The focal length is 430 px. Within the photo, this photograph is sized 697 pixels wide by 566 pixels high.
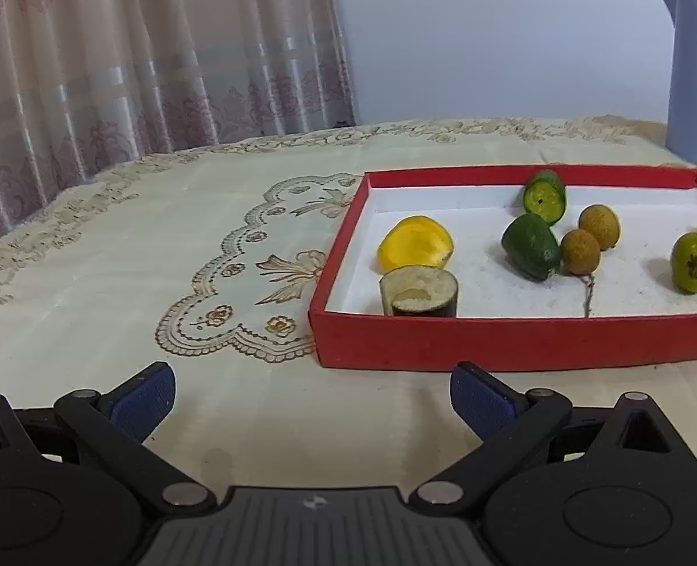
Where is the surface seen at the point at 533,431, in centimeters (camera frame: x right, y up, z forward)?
(3.9, -3.1, 8.1)

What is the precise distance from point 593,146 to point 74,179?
0.93 m

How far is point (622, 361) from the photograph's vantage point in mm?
171

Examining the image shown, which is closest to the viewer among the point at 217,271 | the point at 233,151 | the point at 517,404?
the point at 517,404

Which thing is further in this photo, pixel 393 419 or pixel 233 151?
pixel 233 151

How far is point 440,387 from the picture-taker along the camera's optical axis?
0.19 meters

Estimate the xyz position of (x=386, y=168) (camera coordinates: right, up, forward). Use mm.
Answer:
(41, 121, 450)

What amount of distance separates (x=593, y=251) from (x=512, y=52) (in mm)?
1061

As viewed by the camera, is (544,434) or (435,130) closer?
(544,434)

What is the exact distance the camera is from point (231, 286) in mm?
283

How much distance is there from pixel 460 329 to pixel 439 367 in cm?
2.5

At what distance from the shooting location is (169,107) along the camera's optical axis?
887 mm

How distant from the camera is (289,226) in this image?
0.35m

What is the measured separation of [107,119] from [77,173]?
5.16 inches

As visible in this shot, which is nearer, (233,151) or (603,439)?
(603,439)

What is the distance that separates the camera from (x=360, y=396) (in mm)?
191

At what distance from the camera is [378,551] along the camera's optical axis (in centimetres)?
5.1

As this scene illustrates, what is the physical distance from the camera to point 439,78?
1160 mm

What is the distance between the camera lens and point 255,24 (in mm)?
1018

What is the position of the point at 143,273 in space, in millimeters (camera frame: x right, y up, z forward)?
(-161, 6, 315)

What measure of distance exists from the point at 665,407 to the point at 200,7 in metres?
1.08

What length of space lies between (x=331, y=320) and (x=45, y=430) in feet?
0.42

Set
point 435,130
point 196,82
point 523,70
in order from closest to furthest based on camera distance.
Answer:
point 435,130, point 196,82, point 523,70
